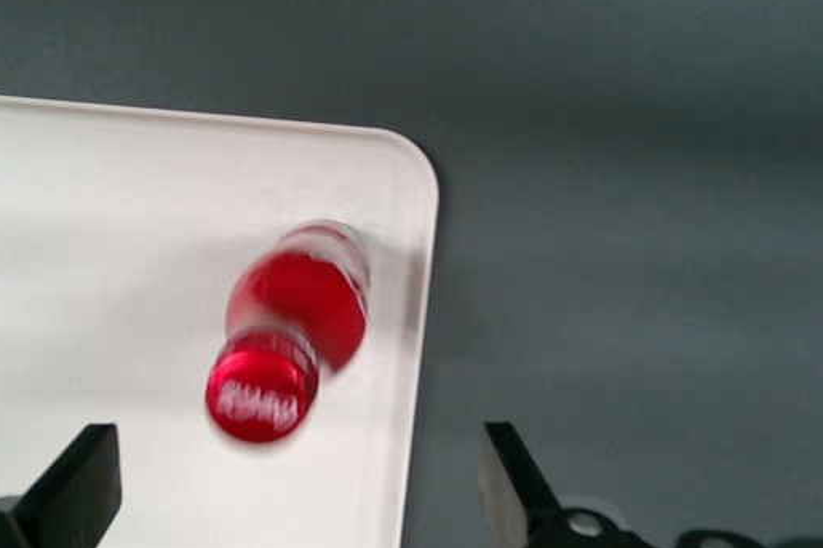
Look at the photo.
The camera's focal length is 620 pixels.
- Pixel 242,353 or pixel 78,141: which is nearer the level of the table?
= pixel 78,141
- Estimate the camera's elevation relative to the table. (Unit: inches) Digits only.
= 13.1
